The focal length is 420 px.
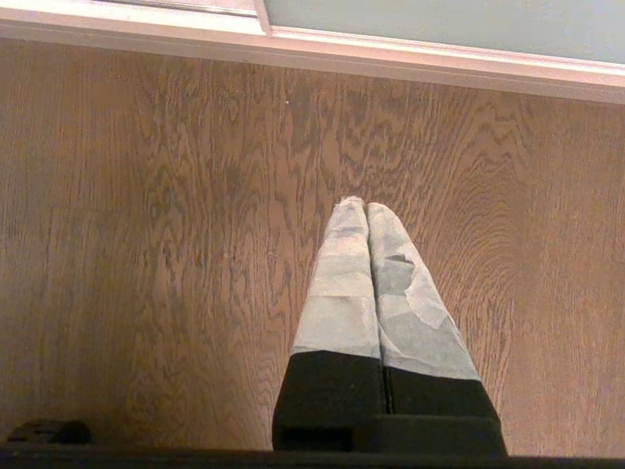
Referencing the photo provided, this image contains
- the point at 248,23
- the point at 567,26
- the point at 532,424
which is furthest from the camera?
the point at 532,424

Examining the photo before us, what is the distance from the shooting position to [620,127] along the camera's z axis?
59.0 cm

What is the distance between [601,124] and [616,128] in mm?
23

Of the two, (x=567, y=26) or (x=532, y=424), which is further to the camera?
(x=532, y=424)

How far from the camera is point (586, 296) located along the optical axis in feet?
1.976

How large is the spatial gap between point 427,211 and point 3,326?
630 mm

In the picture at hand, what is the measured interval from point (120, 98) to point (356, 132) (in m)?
0.338

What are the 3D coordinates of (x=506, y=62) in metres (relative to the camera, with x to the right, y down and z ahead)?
(0.240, -0.211, 0.504)

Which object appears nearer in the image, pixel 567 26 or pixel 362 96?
pixel 567 26

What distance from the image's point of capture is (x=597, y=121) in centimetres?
59.0

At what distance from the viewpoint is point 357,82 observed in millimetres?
591

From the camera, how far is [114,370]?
0.605m

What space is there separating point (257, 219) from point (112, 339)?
27.1 cm

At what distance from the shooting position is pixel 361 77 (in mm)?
591

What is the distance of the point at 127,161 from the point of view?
1.962 feet

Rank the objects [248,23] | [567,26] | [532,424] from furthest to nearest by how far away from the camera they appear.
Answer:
1. [532,424]
2. [248,23]
3. [567,26]

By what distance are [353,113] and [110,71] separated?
34.9cm

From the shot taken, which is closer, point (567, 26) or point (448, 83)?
point (567, 26)

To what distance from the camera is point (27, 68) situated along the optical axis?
595 mm

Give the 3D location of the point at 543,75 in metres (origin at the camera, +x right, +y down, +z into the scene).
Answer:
(0.297, -0.204, 0.522)

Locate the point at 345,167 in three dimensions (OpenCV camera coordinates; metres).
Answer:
(0.048, -0.095, 0.596)

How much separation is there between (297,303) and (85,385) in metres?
0.328

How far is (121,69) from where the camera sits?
0.595 meters
